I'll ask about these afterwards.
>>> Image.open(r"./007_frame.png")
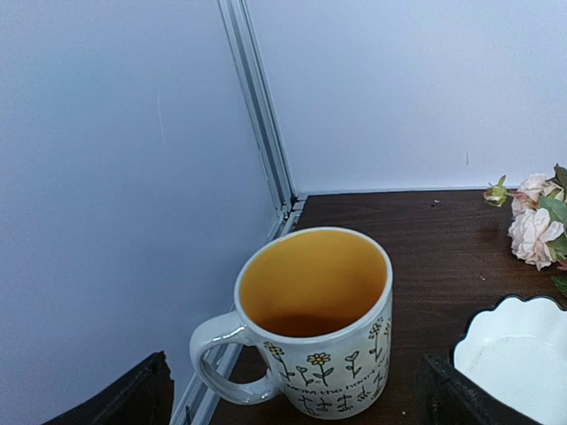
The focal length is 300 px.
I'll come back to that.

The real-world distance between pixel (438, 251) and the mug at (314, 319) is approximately 18 centimetres.
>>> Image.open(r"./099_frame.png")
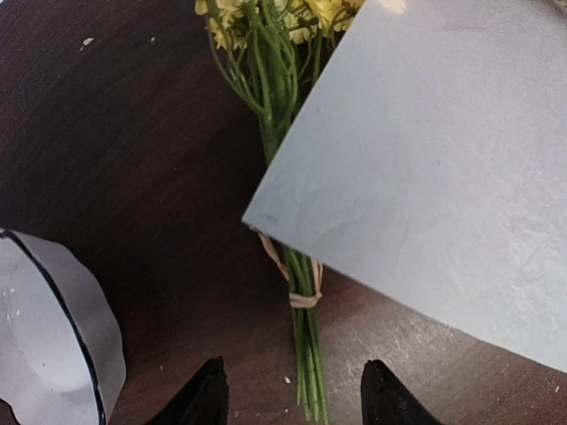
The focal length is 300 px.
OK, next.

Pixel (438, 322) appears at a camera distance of 13 centimetres.
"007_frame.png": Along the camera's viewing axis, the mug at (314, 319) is 22 centimetres out.
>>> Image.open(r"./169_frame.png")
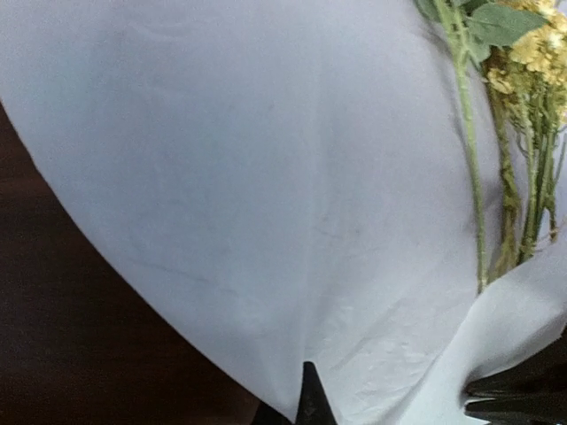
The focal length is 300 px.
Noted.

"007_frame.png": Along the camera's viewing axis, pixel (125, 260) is 22 centimetres out.
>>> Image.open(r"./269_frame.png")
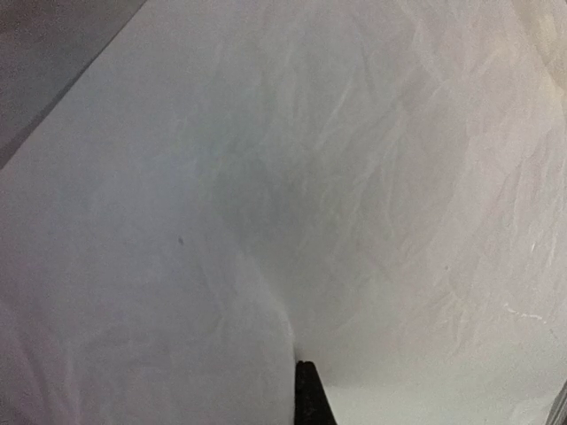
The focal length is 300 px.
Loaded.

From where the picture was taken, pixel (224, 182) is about 9 centimetres away.
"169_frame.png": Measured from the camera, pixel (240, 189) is 11 centimetres away.
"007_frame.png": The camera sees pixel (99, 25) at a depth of 17 centimetres.
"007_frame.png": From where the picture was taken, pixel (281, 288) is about 20 centimetres away.
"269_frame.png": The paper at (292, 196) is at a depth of 10 centimetres.
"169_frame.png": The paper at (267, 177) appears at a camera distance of 11 centimetres.
